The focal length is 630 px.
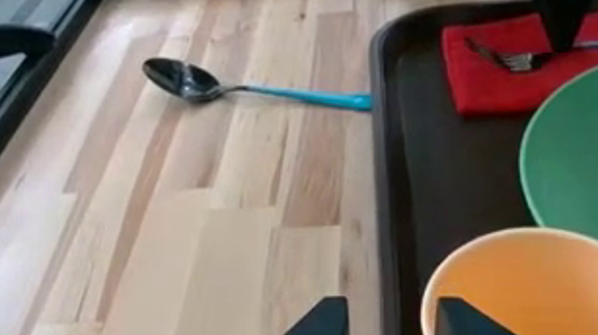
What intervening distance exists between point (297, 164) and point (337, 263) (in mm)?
102

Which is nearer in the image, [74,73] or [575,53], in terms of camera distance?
[575,53]

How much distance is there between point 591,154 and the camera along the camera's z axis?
0.383 meters

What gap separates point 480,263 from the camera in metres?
0.244

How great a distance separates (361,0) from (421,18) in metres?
0.103

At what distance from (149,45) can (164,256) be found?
11.54 inches

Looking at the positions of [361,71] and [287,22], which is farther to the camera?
[287,22]

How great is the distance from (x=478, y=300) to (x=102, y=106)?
40.5 cm

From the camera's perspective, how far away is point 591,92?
39.8 centimetres

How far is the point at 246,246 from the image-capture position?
1.309 ft

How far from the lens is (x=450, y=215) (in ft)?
1.267

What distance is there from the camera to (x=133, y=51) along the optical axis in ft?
2.060

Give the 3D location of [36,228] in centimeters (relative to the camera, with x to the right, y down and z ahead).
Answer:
(-18.1, 4.3, 44.7)

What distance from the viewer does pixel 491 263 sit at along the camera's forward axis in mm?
246

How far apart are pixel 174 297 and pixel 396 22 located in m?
0.301

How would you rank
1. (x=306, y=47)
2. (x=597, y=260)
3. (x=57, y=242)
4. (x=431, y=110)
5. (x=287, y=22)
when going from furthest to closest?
(x=287, y=22), (x=306, y=47), (x=431, y=110), (x=57, y=242), (x=597, y=260)

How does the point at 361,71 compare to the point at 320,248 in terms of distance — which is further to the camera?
the point at 361,71

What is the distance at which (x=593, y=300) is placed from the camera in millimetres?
241

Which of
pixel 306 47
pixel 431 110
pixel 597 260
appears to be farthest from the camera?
pixel 306 47

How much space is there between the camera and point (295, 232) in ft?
1.315

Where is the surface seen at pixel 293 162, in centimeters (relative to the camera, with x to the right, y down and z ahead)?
(-0.3, -0.3, 45.7)

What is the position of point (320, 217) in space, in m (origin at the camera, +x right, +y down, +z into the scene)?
(0.015, 0.033, 0.408)

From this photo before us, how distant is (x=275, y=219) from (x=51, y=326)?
0.148 metres
